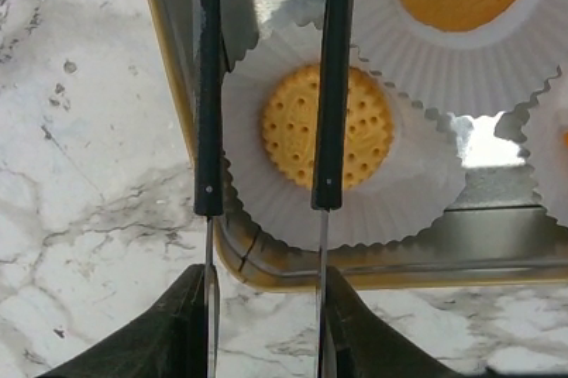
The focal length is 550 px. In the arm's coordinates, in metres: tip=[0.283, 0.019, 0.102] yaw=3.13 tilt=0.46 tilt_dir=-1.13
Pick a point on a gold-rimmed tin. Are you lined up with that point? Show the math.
Gold-rimmed tin: at (158, 20)
Spot straight below the gripper: (316, 175)
Offset right in the image: about -0.038 m
Offset up in the image: about 0.062 m
Image right, in the arm's axes = (cos(yaw), sin(yaw)) = (cos(3.13), sin(3.13)) = (-1.000, 0.012)
Image up, in the arm's axes = (-sin(yaw), cos(yaw)) = (-0.012, -1.000)
Move = offset right * image right + offset up * image up = -0.038 * (-1.000, 0.012) + 0.062 * (-0.012, -1.000) = (0.037, -0.062) m
New position = tip + move = (0.283, 0.019) + (0.037, -0.062) = (0.320, -0.043) m
Distance to move = sqrt(0.037^2 + (-0.062)^2) = 0.072 m
Lined up (within 0.02 m)? 0.072 >= 0.02, so no
